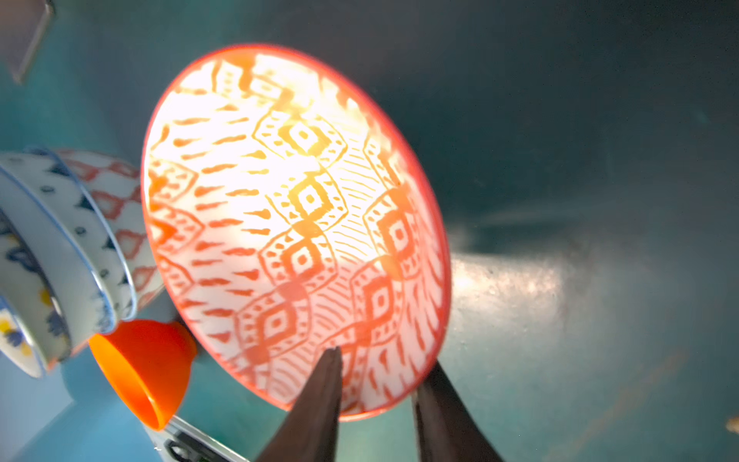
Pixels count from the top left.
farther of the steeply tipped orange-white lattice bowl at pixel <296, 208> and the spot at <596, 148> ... The steeply tipped orange-white lattice bowl at pixel <296, 208>.
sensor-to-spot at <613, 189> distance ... 9 cm.
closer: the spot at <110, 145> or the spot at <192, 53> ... The spot at <192, 53>.
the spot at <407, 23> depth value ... 10 cm.
